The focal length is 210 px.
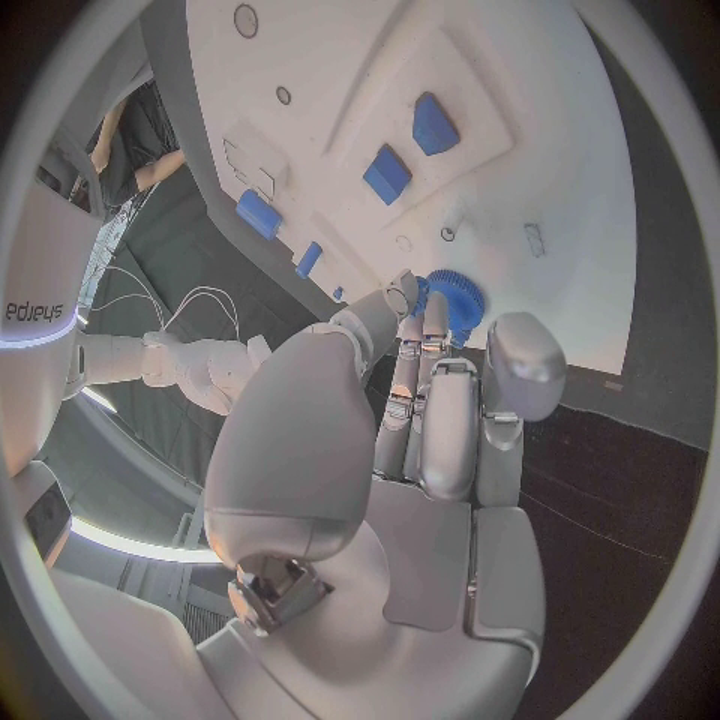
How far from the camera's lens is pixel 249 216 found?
226 mm

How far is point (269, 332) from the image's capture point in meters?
1.119

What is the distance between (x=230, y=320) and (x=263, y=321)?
0.215 m

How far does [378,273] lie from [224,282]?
49.12 inches

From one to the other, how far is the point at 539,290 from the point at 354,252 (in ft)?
0.582

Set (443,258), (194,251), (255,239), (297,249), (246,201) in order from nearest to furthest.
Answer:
(443,258) < (246,201) < (297,249) < (255,239) < (194,251)

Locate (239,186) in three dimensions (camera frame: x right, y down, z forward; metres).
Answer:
(-0.183, -0.207, 0.225)

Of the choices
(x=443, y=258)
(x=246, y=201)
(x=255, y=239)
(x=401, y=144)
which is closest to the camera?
(x=401, y=144)

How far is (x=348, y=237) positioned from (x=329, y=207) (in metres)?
0.033

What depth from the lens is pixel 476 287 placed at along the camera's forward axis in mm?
144

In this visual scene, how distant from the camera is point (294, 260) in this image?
323 millimetres

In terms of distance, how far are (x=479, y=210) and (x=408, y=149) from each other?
1.93 inches

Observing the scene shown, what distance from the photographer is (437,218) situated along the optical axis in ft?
0.394

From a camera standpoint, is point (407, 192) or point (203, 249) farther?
point (203, 249)

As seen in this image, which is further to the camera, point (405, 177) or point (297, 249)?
point (297, 249)

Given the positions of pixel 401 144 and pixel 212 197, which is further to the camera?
pixel 212 197

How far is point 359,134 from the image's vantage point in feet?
0.309

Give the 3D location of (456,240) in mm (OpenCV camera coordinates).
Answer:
(64, -67, 124)

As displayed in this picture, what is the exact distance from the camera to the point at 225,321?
3.481ft

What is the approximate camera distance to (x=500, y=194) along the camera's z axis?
0.262 ft

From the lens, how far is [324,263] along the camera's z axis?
261 mm

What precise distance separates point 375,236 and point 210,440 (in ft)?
4.723

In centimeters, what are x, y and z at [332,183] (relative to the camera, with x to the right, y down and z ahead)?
(-2.6, -12.0, 14.6)
